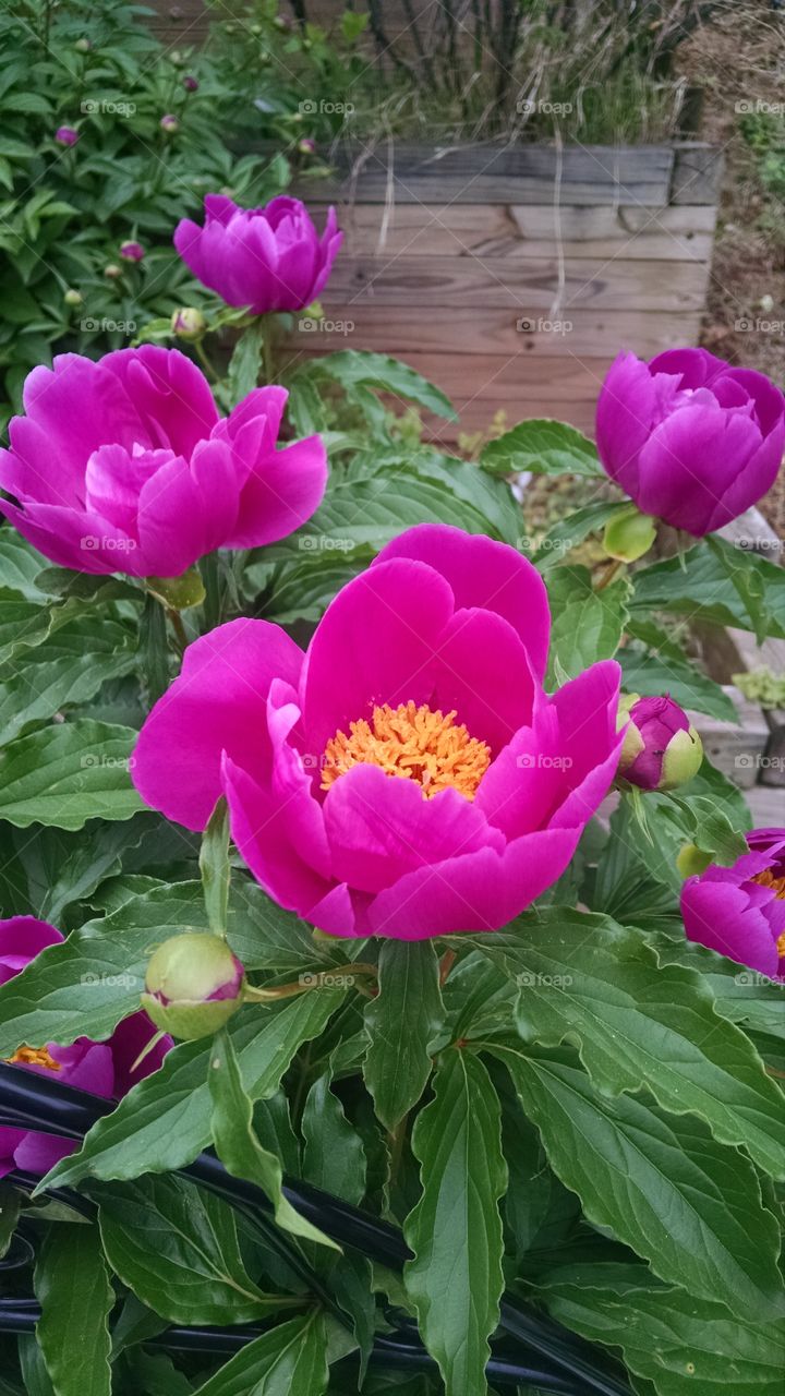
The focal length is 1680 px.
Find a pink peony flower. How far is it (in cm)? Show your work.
Position in the image: (393, 746)
Endpoints: (133, 775), (615, 717)
Span in the image = √((615 − 133)² + (775 − 717)²) = 485 px
True span ≈ 13.8 cm
Distance = focal length × true span ÷ span in the image = 1680 × 13.8 ÷ 485 = 47.8 cm
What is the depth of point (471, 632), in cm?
50.7
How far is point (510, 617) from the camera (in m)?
0.508
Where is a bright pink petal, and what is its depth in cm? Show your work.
Position in the image: (213, 718)
Endpoints: (157, 807), (268, 626)
Span in the image = √((268 − 157)² + (807 − 626)²) = 212 px
True span ≈ 6.1 cm
Distance = focal length × true span ÷ span in the image = 1680 × 6.1 ÷ 212 = 48.3 cm
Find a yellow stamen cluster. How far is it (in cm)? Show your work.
Position in the image: (411, 750)
Endpoints: (327, 743), (490, 757)
Span in the image = √((490 − 327)² + (757 − 743)²) = 164 px
True span ≈ 5.0 cm
Distance = focal length × true span ÷ span in the image = 1680 × 5.0 ÷ 164 = 51.2 cm
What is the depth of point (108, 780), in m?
0.630
